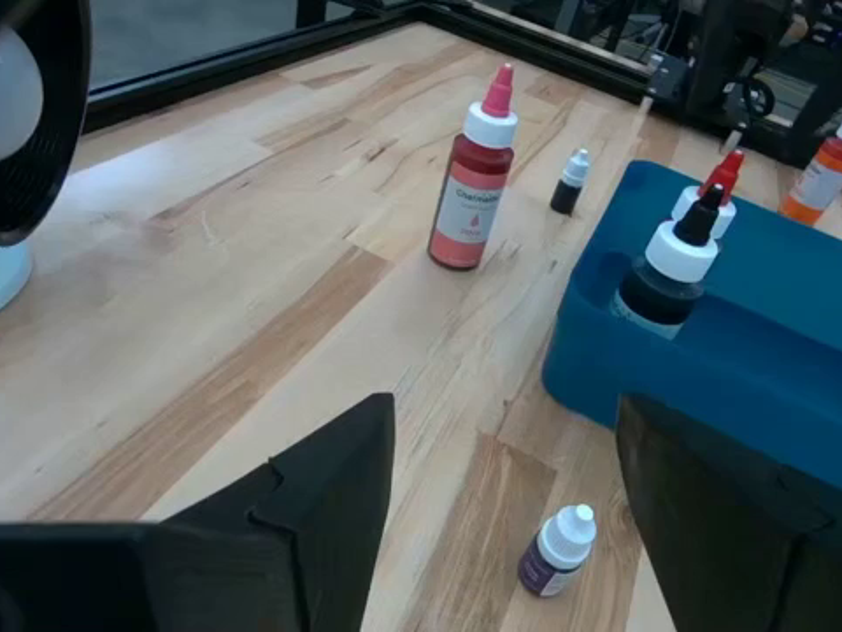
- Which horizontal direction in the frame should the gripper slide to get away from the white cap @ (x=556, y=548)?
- Left
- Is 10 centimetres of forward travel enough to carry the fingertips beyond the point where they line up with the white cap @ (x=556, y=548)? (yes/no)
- Yes
